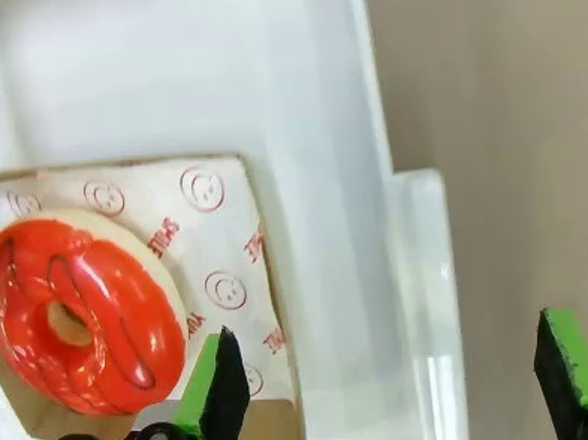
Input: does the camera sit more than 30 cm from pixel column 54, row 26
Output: Nope
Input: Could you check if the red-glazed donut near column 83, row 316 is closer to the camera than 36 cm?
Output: Yep
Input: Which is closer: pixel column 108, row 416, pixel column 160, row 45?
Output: Pixel column 160, row 45
